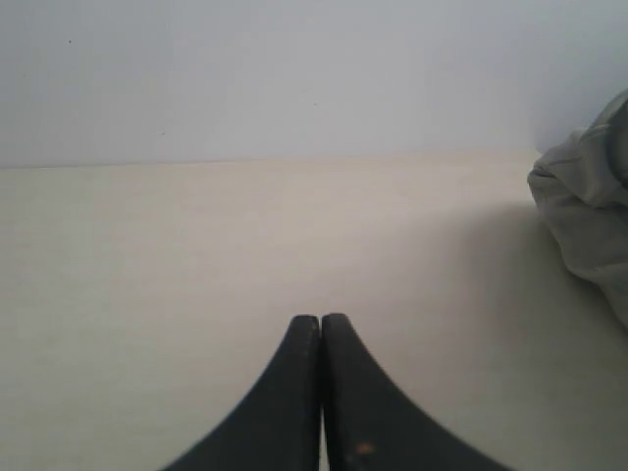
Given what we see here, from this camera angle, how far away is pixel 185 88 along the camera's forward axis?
64.0cm

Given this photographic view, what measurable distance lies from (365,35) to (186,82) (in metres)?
0.240

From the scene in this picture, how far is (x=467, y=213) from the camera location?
0.563 meters

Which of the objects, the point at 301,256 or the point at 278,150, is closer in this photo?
the point at 301,256

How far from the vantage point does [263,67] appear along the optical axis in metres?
0.634

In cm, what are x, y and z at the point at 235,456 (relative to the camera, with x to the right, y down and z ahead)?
(-1.0, 3.2, 6.4)

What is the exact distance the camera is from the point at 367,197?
594mm

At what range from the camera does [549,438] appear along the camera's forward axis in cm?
31.3

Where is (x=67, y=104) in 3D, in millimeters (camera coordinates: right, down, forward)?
(-320, -145, 636)

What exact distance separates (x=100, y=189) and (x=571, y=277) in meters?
0.534

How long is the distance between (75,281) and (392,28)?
0.472 metres

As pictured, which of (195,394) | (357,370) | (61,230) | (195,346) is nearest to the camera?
(357,370)

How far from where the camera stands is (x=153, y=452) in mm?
300

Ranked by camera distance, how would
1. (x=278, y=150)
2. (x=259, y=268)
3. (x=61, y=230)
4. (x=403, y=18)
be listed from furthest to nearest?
(x=278, y=150), (x=403, y=18), (x=61, y=230), (x=259, y=268)

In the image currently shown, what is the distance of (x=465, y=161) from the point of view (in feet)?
2.285

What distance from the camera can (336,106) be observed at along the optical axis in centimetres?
67.1

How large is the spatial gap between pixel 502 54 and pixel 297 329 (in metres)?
0.650

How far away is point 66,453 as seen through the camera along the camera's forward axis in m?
0.298

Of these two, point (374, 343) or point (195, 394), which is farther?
point (374, 343)

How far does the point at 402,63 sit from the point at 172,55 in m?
0.300

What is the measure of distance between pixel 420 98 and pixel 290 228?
0.288 m

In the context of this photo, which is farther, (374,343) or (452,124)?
(452,124)

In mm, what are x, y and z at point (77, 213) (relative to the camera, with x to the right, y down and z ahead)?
(-266, -3, 550)
